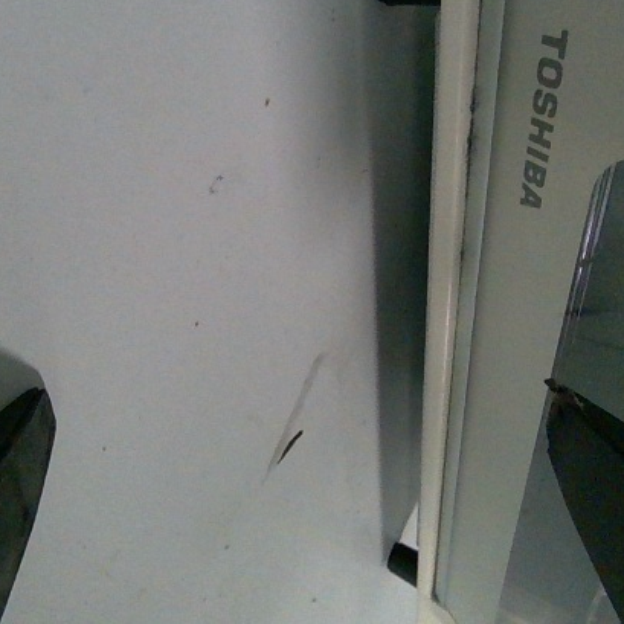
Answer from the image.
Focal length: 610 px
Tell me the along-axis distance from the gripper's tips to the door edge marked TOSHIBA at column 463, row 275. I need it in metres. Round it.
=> 0.07 m more.
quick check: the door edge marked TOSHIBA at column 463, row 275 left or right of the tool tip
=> Should be right.
